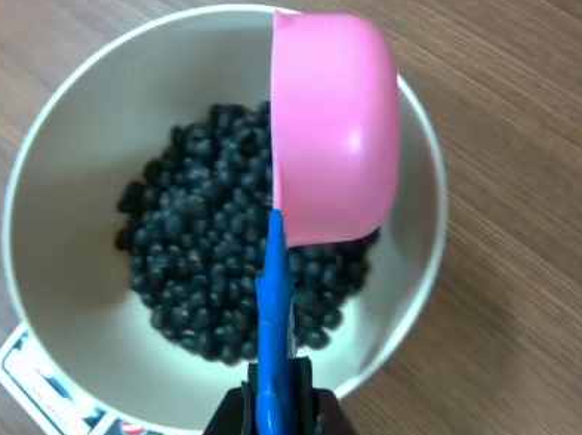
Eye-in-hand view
From the bean-filled bowl @ x=138, y=196, how far is the pink scoop @ x=336, y=120?
1) 0.10 m
2) 0.15 m
2
Exceeds 0.082 m in width: the pink scoop?
1) No
2) Yes
1
Need depth of the bean-filled bowl from the camera.
1) 0.24 m
2) 0.15 m
1
How far off is the blue handle from whoever took this picture?
1) 0.02 m
2) 0.09 m
3) 0.04 m
2
The pink scoop: how long?
1) 0.19 m
2) 0.11 m
3) 0.04 m
4) 0.07 m
4
